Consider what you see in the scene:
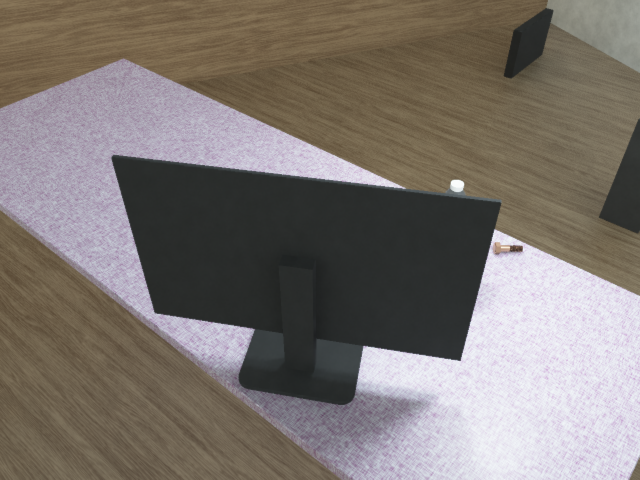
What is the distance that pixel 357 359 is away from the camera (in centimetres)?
113.5

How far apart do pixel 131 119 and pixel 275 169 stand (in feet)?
1.73

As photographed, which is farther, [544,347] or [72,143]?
[72,143]

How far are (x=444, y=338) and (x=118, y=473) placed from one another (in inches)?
44.96

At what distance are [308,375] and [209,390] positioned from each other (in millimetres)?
878

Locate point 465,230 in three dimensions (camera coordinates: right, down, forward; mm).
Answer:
(210, -14, 856)

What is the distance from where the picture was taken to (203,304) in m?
1.09

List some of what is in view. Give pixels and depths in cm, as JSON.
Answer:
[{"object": "monitor", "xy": [308, 266], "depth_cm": 93.9}]

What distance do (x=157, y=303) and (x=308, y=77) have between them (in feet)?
8.62

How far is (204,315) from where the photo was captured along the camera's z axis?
1107mm

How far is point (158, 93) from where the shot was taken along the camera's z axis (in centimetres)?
194.3

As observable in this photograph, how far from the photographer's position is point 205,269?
1022 mm

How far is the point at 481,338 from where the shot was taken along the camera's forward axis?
3.889ft

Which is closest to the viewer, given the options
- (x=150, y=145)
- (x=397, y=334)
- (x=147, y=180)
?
(x=147, y=180)

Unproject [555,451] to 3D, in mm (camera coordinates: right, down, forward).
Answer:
(399, 358, 1005)

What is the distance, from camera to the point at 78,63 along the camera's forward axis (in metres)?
3.14

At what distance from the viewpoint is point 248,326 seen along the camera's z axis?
110.3 cm

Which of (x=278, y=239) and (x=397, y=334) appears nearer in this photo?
(x=278, y=239)
